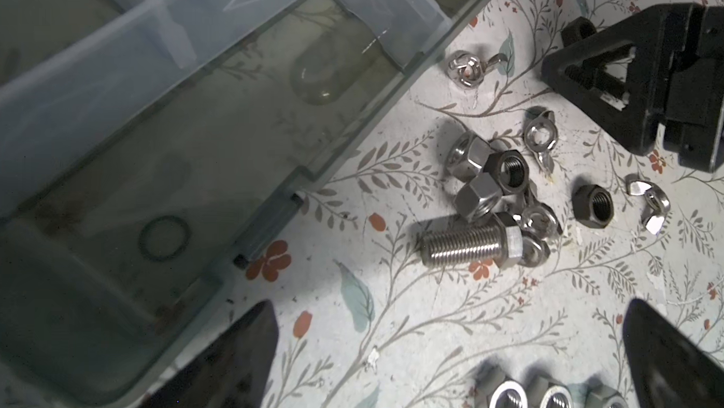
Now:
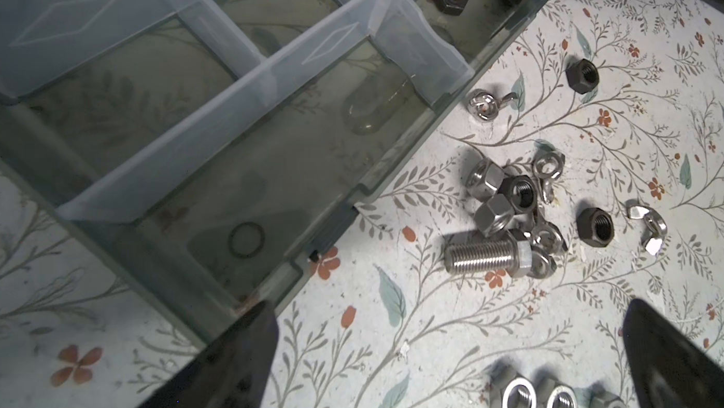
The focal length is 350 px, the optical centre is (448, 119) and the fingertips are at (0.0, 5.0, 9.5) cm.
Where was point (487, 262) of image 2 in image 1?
[472, 251]
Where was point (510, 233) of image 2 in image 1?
[497, 217]
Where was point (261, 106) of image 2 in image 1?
[175, 67]
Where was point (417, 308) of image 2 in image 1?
[388, 308]
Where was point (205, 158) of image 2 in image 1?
[100, 135]
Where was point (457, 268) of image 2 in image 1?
[435, 260]
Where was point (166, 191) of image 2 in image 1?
[44, 180]
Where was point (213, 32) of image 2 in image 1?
out of view
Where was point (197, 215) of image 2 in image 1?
[93, 210]
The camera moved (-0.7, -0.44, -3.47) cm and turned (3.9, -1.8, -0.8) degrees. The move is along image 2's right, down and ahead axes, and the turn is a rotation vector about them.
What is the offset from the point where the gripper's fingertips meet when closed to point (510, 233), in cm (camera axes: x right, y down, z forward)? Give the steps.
In image 1: (497, 217)
Lens distortion: small, but non-square pixels can throw off triangulation
Estimated depth ≈ 21.2 cm
Right of the camera ≈ 3.7 cm
Down from the camera ≈ 6.4 cm
Offset = (right, down, depth) - fingertips = (3.7, 6.4, 21.2) - (0.0, 5.0, 9.5) = (3.7, 1.4, 11.7) cm
Between the fingers? no
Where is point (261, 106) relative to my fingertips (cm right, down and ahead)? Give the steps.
In image 1: (175, 67)
Lens distortion: small
With the camera's turn undone = (175, 67) rotated by (-3.9, 1.8, 0.8) degrees = (195, 88)
Shift in x = 195 - 261 = -66 px
Pixels from centre = 195 - 448 = -253 px
Depth = (focal length × move right - pixels from centre × move ahead) / shift = (350 × (-0.7) - (-253) × (-3.47)) / (-66) = (-245 - 877.91) / (-66) = -1122.91 / (-66) = 17.0 cm
Right of the camera = (x - centre x) × depth / focal length = (261 - 448) × 17.0 / 350 = -9.1 cm
Down from the camera = (y - centre y) × depth / focal length = (106 - 119) × 17.0 / 350 = -0.6 cm
Offset = (right, down, depth) - fingertips = (-9.1, -0.6, 17.0) - (0.0, 5.0, 9.5) = (-9.1, -5.6, 7.5) cm
Between the fingers? no
